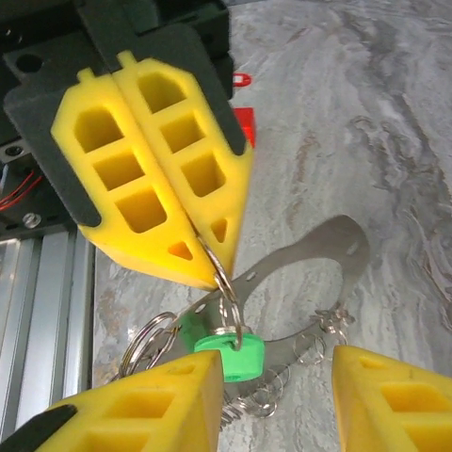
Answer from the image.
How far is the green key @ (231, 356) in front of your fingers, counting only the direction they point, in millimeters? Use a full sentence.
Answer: Along the tool axis, the green key @ (231, 356) sits beyond the tool tip by 14 mm.
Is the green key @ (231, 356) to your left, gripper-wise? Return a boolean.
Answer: true
